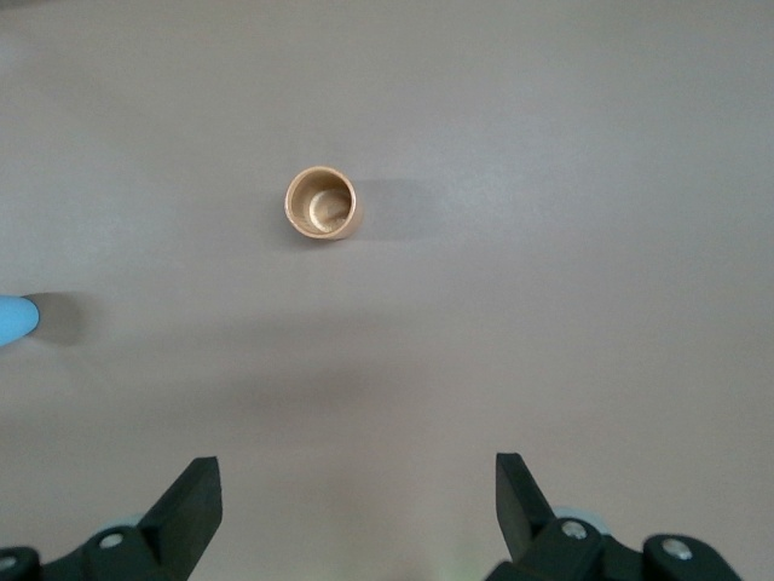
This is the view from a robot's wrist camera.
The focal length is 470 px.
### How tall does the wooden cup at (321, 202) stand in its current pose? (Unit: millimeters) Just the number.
126

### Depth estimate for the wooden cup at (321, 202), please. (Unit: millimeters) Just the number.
628

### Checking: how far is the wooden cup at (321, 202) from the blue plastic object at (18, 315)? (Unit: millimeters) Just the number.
446

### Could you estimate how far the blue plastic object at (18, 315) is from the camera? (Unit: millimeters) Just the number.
638

